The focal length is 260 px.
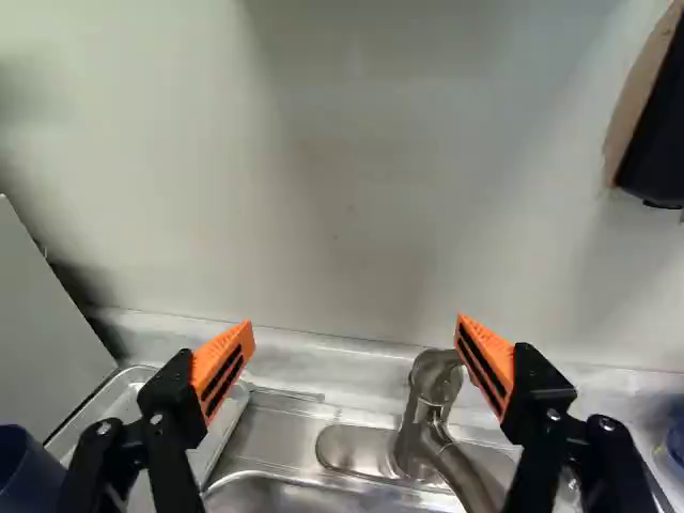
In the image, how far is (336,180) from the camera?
10.75 inches

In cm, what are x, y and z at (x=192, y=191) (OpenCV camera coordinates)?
(-19.2, -8.9, 30.7)

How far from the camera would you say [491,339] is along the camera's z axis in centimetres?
14.5

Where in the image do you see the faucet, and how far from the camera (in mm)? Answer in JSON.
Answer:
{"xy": [434, 401], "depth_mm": 241}

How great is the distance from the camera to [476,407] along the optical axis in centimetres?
38.4

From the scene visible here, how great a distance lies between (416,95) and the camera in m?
0.224

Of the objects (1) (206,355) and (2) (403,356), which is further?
(2) (403,356)

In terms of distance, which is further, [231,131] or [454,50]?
[231,131]

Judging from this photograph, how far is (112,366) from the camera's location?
405 mm

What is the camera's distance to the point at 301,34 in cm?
21.4

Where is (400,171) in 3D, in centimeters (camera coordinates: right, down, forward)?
(4.9, -9.5, 25.9)

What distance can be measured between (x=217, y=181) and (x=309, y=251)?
13.2 centimetres

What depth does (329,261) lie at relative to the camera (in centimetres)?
32.8

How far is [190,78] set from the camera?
0.800ft

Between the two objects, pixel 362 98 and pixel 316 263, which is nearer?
pixel 362 98

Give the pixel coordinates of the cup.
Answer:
(25, 470)

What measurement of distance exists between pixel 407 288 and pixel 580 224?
19.1 centimetres

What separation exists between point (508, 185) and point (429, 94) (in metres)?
0.115

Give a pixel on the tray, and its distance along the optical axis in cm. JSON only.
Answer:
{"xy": [126, 392], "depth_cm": 42.0}

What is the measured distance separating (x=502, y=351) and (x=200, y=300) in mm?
420
